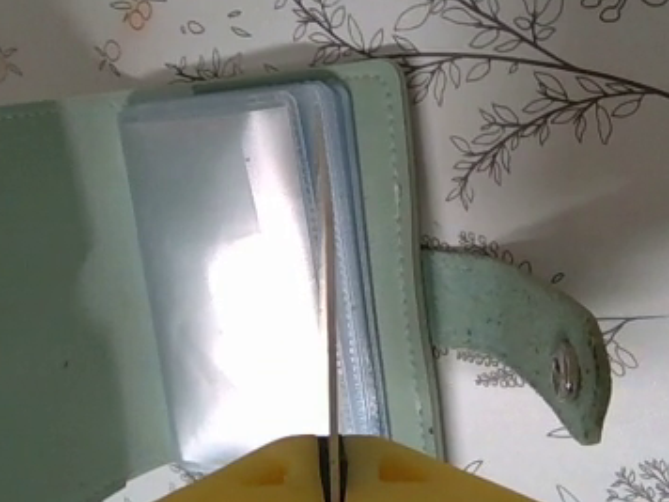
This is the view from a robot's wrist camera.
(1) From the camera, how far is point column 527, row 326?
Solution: 14.3 centimeters
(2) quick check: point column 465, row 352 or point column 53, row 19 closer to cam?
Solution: point column 465, row 352
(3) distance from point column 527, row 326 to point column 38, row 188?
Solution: 11.1 centimeters
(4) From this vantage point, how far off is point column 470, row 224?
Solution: 15.5 centimeters
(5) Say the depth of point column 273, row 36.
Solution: 16.7 centimeters
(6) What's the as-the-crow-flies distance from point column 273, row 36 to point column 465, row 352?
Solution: 8.4 centimeters
